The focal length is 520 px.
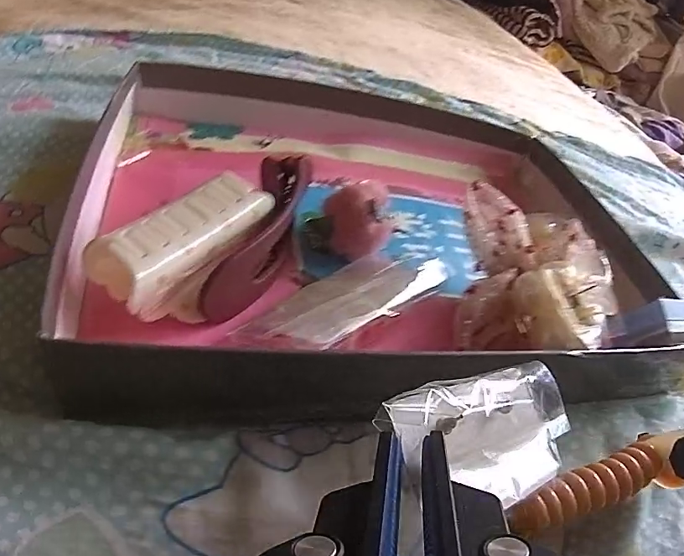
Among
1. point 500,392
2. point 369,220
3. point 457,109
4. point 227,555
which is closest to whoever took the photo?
point 227,555

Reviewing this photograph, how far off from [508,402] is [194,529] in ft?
0.332

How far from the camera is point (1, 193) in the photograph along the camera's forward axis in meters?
0.212

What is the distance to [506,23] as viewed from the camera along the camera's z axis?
57.47 inches

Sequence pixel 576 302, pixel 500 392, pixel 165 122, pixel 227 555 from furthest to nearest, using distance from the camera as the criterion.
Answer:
pixel 165 122, pixel 576 302, pixel 500 392, pixel 227 555

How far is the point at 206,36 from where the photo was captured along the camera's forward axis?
0.426m

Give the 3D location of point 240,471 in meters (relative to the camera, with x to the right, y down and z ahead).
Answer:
(-0.031, 0.057, 0.145)

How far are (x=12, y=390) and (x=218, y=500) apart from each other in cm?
7.8

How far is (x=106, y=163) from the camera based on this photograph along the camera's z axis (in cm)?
22.7

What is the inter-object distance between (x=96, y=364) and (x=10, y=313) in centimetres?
7.0

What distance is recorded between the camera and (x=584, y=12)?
1.476 meters

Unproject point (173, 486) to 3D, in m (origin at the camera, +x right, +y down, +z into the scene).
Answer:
(-0.050, 0.058, 0.135)

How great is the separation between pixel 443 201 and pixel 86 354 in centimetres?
24.2

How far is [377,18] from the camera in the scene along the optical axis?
0.772 meters

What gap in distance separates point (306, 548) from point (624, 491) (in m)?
0.134

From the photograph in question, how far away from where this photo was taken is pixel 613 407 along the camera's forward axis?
20.9 centimetres

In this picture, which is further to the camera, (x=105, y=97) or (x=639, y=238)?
(x=639, y=238)

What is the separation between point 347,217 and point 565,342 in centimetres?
10.7

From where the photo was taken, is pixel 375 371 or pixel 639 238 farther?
pixel 639 238

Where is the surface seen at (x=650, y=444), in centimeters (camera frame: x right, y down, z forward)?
(11.5, 6.1, 16.2)

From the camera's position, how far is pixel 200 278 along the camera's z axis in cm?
18.3

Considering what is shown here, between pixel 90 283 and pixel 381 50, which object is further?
pixel 381 50

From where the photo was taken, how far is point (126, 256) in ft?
0.506
